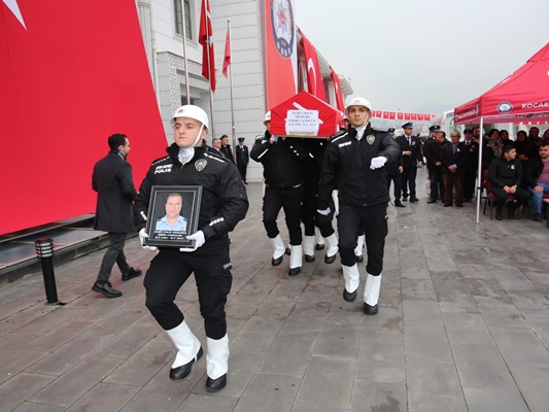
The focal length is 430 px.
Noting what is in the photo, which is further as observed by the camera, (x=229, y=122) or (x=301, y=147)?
(x=229, y=122)

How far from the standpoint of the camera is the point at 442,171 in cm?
1138

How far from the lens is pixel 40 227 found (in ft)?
26.4

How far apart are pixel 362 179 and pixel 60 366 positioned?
3.15 meters

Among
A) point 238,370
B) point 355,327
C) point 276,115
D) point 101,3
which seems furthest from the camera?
point 101,3

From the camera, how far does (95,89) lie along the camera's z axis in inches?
309

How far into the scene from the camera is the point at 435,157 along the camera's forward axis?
1137cm

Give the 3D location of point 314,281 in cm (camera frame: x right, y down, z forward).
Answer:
(51, 96, 549)

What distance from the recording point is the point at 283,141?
565 centimetres

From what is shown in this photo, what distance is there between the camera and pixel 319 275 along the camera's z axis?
5.74m

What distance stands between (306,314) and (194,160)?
7.19ft

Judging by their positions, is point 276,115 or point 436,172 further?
point 436,172

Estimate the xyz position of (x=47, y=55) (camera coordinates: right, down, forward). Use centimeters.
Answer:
(-365, -243, 693)

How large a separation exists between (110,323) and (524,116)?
1127cm

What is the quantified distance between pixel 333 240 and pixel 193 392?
3.66m

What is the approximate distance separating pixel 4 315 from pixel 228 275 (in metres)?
3.11

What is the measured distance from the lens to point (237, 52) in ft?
56.5

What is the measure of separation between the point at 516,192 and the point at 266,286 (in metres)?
6.52

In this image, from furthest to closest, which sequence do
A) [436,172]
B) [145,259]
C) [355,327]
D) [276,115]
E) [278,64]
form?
1. [278,64]
2. [436,172]
3. [145,259]
4. [276,115]
5. [355,327]

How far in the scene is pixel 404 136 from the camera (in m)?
11.9

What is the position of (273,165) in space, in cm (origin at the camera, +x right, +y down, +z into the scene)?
(-1, -53, 562)

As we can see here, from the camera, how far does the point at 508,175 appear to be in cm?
934
